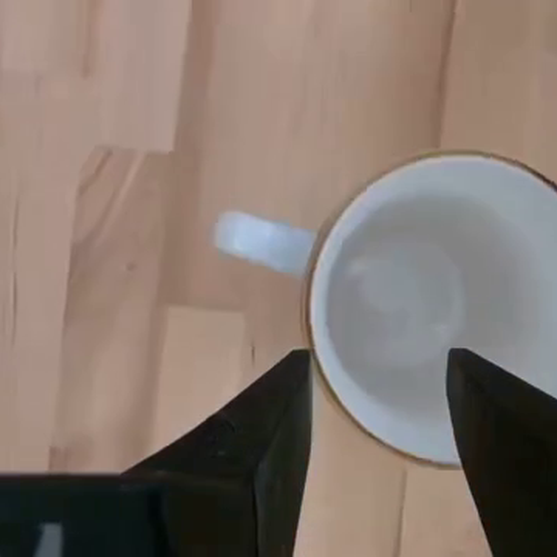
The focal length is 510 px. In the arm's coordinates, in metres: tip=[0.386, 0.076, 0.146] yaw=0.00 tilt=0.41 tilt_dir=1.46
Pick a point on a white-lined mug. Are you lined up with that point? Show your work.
White-lined mug: pixel (460, 209)
Spot straight below the gripper: (344, 332)
Offset right in the image ≈ 0.033 m
Offset up in the image ≈ 0.046 m
Image right, in the arm's axes = (cos(yaw), sin(yaw)) = (cos(0.00), sin(0.00)) = (1.000, 0.000)
Image up, in the arm's axes = (-sin(yaw), cos(yaw)) = (0.000, 1.000)
Move = offset right × image right + offset up × image up = 0.033 × (1.000, 0.000) + 0.046 × (0.000, 1.000) = (0.033, 0.046) m
New position = tip + move = (0.386, 0.076) + (0.033, 0.046) = (0.419, 0.122) m
Distance to move = √(0.033² + 0.046²) = 0.057 m
Lined up (within 0.02 m)? 0.057 ≥ 0.02, so no
